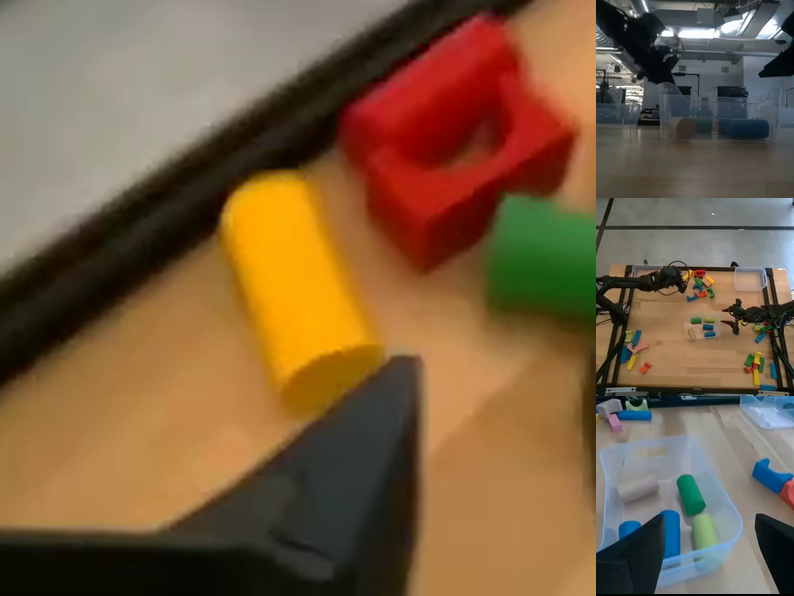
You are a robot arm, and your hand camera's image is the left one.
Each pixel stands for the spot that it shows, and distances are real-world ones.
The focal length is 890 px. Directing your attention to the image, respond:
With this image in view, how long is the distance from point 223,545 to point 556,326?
0.769 feet

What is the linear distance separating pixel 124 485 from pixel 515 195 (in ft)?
0.439

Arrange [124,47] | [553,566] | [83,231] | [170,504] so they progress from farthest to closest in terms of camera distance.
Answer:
1. [124,47]
2. [83,231]
3. [170,504]
4. [553,566]

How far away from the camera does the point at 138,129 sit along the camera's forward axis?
1478 mm

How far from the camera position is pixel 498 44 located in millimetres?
278

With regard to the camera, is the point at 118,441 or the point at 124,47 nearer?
the point at 118,441

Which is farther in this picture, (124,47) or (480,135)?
(124,47)

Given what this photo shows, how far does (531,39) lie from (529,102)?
0.065 metres

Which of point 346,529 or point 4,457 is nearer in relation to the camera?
point 346,529

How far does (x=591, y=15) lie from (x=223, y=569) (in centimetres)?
32.6

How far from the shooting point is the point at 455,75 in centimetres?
27.5

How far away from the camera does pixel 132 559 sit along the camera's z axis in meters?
0.036

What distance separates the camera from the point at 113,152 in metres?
1.459

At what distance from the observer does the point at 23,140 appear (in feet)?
4.892

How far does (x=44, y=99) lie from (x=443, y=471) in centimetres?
142.5

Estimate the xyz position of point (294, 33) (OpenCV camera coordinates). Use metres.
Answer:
(-0.006, -0.472, 1.561)

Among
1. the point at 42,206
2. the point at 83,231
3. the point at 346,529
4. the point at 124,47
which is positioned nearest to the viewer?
the point at 346,529

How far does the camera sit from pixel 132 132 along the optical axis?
1.476 m

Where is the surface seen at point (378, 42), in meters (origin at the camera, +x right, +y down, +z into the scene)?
(0.028, -0.087, 0.295)

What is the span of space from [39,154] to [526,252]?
133.8 centimetres

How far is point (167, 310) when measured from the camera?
0.274 metres

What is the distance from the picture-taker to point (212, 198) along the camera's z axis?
0.277m

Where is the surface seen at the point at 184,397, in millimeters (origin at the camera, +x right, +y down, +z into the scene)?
(-32, 28, 260)
